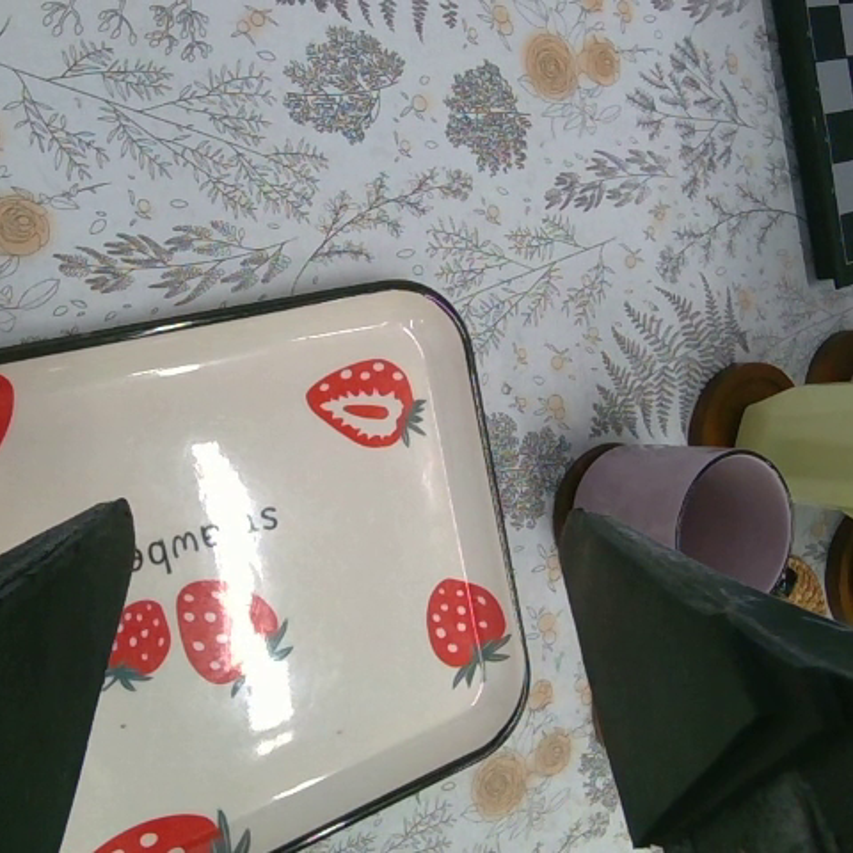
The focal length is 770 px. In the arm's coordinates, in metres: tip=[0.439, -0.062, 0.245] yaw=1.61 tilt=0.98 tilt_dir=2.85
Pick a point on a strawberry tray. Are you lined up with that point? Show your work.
Strawberry tray: at (315, 683)
Where the gripper would land if lowered straight down: (141, 487)
Error right in the image ≈ 0.089 m
Error up in the image ≈ -0.102 m
Image right, in the arm's axes = (cos(yaw), sin(yaw)) = (cos(1.61), sin(1.61)) = (-0.039, 0.999)
Image up, in the arm's axes = (-sin(yaw), cos(yaw)) = (-0.999, -0.039)
Move = error right · image right + error up · image up = 0.089 · (-0.039, 0.999) + (-0.102) · (-0.999, -0.039) = (0.098, 0.093) m
New position = tip + move = (0.439, -0.062) + (0.098, 0.093) = (0.537, 0.031) m
Length of the move = √(0.098² + 0.093²) = 0.135 m
Lined up (within 0.02 m)? 0.135 ≥ 0.02, so no
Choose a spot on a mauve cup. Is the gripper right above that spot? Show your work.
Mauve cup: at (729, 525)
Where the gripper would land if lowered straight down: (141, 487)
Error right in the image ≈ 0.316 m
Error up in the image ≈ -0.023 m
Image right, in the arm's axes = (cos(yaw), sin(yaw)) = (cos(1.61), sin(1.61)) = (-0.039, 0.999)
Image up, in the arm's axes = (-sin(yaw), cos(yaw)) = (-0.999, -0.039)
Move = error right · image right + error up · image up = 0.316 · (-0.039, 0.999) + (-0.023) · (-0.999, -0.039) = (0.011, 0.317) m
New position = tip + move = (0.439, -0.062) + (0.011, 0.317) = (0.450, 0.255) m
Length of the move = √(0.011² + 0.317²) = 0.317 m
Lined up (within 0.02 m)? 0.317 ≥ 0.02, so no
